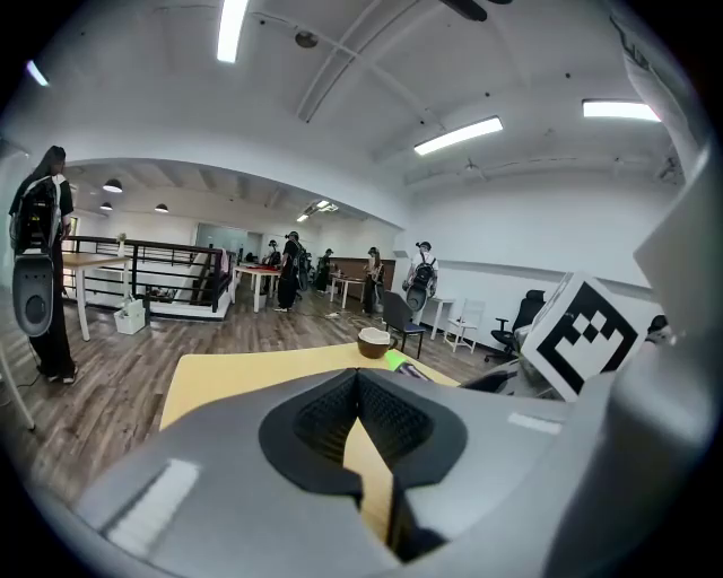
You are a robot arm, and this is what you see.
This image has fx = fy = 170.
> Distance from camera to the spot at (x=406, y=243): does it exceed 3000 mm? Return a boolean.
true
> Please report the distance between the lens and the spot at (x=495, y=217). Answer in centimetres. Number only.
261.7
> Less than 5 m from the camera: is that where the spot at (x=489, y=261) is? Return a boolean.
true
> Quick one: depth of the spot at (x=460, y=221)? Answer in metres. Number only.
3.182
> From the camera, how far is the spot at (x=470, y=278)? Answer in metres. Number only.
3.080
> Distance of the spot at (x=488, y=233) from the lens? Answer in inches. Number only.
107.7
